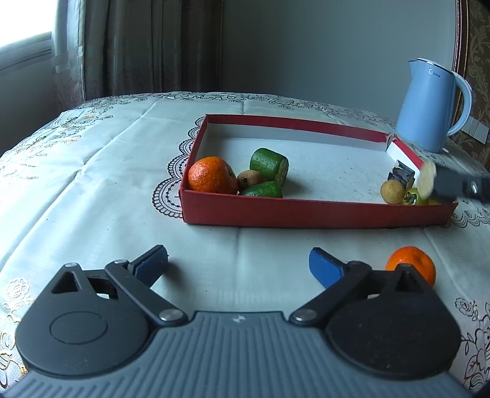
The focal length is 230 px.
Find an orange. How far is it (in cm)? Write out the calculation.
Location: (210, 174)
Endpoints: (188, 172), (235, 176)
Size in pixels = √((235 - 188)² + (176 - 172)²) = 47 px
Physical size ≈ 3.8 cm
Depth = focal length · physical size / size in pixels = 230 · 3.8 / 47 = 18.6 cm
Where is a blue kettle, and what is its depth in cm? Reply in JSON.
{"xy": [426, 114], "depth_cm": 39.4}
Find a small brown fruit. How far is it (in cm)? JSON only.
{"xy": [392, 188], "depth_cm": 21.4}
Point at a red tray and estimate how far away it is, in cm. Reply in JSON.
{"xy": [339, 166], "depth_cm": 28.2}
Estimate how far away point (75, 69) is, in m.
0.506
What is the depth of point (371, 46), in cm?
83.9
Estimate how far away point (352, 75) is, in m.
0.963
